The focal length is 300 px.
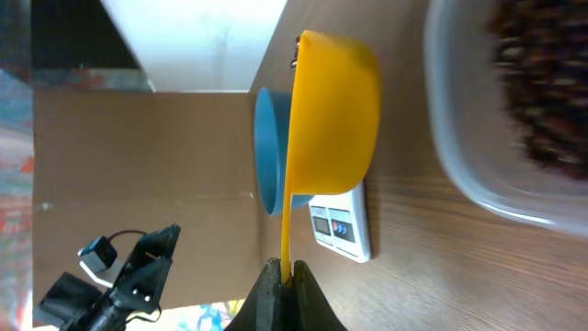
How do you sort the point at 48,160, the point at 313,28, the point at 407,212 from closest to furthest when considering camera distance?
the point at 407,212, the point at 313,28, the point at 48,160

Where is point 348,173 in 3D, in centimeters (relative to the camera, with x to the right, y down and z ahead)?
(2.0, 0.3, 10.3)

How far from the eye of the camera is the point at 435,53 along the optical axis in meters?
0.138

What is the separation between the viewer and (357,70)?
0.100 m

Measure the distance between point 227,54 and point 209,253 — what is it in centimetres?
73.1

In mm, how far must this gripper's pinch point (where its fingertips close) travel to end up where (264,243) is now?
987

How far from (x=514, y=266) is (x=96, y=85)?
4.349 ft

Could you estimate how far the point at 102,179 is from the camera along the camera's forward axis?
1079 millimetres

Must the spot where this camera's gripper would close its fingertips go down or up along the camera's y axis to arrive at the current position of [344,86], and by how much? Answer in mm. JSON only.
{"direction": "up", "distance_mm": 60}

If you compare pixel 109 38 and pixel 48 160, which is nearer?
pixel 109 38

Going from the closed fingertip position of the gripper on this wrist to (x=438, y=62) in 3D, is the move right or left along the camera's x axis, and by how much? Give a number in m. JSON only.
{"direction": "right", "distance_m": 0.068}

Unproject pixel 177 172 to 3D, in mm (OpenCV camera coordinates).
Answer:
(-437, 29, 1146)

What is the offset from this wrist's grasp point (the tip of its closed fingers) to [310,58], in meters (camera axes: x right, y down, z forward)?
(0.006, -0.070, 0.003)

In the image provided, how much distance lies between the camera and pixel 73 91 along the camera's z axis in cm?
107.7

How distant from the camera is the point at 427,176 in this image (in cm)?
25.3

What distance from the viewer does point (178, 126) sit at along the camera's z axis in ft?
3.820

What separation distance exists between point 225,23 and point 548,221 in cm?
72.2

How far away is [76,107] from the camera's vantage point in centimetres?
107.5

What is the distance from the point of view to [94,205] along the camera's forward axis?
3.495ft

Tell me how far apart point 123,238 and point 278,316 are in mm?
1203

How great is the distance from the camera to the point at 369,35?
0.333 metres

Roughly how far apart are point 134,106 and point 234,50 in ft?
1.725

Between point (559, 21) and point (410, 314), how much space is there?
261mm

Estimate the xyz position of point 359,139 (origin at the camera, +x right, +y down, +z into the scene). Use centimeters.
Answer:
(2.3, -0.8, 9.9)

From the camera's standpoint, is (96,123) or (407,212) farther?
(96,123)

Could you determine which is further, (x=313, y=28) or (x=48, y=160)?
(x=48, y=160)

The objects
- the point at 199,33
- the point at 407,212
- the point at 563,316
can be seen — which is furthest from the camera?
the point at 199,33
